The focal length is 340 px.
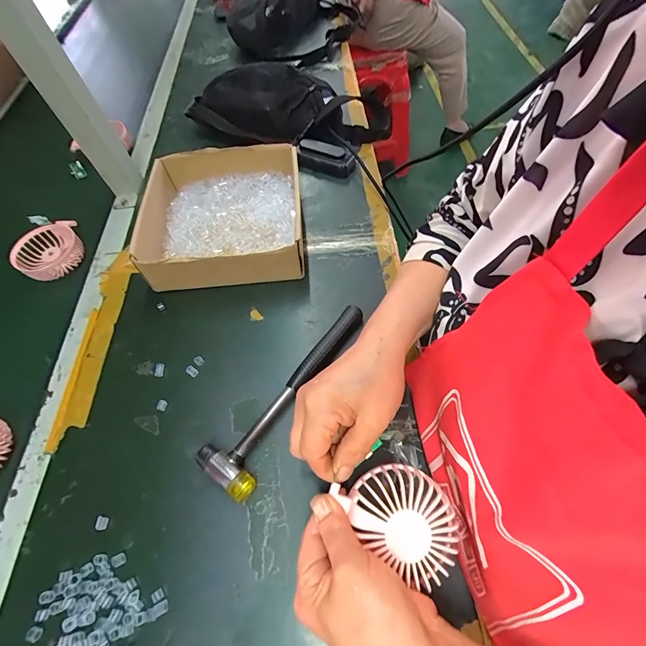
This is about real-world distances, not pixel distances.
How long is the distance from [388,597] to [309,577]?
0.059 m

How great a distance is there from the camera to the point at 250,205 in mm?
504

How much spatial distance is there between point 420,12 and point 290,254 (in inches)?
46.42

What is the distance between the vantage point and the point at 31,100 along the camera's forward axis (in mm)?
642

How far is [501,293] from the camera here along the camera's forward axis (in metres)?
0.231

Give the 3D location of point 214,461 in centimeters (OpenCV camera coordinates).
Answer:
(-10.3, 13.1, 32.1)

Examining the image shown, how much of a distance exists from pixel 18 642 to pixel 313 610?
9.99 inches

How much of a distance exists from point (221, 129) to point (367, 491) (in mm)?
598

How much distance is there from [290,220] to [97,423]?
1.110 feet

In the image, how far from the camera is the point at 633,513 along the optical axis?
0.147 metres

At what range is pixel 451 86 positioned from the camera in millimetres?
1387

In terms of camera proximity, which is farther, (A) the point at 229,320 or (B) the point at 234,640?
(A) the point at 229,320

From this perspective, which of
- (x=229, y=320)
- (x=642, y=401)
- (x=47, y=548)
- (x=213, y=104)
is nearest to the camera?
(x=642, y=401)

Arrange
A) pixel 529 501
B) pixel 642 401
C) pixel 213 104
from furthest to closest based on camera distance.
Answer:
pixel 213 104
pixel 529 501
pixel 642 401

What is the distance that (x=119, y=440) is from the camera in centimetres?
35.5

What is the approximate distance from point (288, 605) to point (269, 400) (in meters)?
0.177

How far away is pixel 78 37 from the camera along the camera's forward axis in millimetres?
869

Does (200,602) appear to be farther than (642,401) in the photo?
Yes

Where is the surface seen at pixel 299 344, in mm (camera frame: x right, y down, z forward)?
(-28, 26, 404)

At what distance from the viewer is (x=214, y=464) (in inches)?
12.60

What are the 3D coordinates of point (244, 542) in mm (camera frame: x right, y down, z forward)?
(-72, 199, 307)

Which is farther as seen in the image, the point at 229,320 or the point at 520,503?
the point at 229,320

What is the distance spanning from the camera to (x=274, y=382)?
38.2 centimetres
